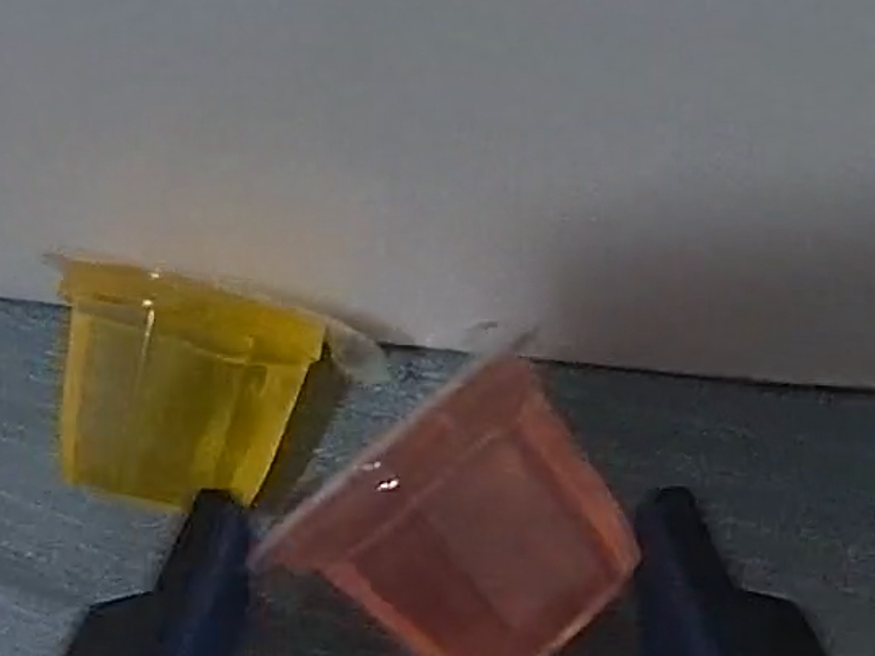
1. To drag the pink jelly cup at x=473, y=551 away from the yellow jelly cup at x=179, y=397, should I pull it leftward in the picture?
No
2. From the camera's view, which side of the pink jelly cup at x=473, y=551 should I push, left or right, to slide it away from the yellow jelly cup at x=179, y=397?
Left
3. Reading the picture as a north-up map, is the yellow jelly cup at x=179, y=397 further south than the pink jelly cup at x=473, y=551?
No
4. Sweeping your gaze up the frame from its lower edge, which would you notice first, the pink jelly cup at x=473, y=551 or the yellow jelly cup at x=179, y=397?
The pink jelly cup
